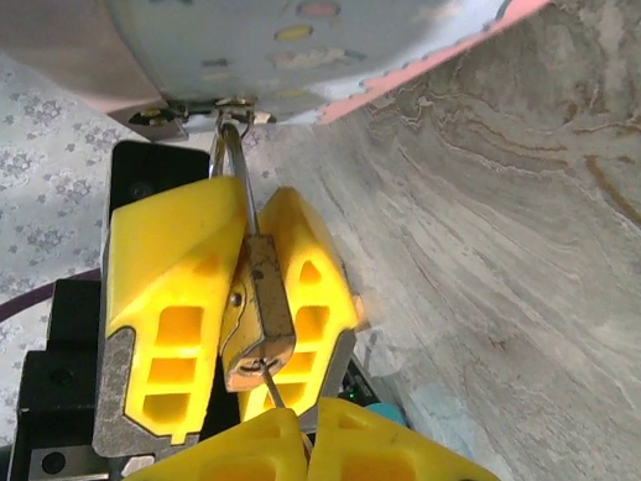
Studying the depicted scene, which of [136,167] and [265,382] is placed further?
[136,167]

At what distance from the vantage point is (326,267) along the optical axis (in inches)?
4.41

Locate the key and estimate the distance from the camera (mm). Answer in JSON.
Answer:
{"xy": [270, 382], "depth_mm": 111}

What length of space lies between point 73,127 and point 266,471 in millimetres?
729

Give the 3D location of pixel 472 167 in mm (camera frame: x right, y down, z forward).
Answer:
(48, -23, 156)

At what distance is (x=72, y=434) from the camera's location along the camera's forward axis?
0.451 ft

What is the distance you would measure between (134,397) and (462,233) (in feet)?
0.403

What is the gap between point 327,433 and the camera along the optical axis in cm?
7.6

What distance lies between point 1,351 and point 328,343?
0.786 m

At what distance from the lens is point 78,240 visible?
0.709 meters

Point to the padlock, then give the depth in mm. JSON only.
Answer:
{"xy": [256, 306], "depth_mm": 98}

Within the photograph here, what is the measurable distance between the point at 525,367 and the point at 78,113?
69.7 cm

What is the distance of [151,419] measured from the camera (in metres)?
0.114

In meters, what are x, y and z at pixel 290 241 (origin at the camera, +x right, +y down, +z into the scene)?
(-0.007, 0.000, 0.108)

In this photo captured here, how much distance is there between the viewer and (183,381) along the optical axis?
0.113 meters

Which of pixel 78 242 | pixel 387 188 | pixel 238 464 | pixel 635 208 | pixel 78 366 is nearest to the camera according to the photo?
pixel 238 464

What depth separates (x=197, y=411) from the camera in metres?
0.117

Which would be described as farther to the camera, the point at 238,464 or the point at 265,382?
the point at 265,382

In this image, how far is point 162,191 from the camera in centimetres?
18.8
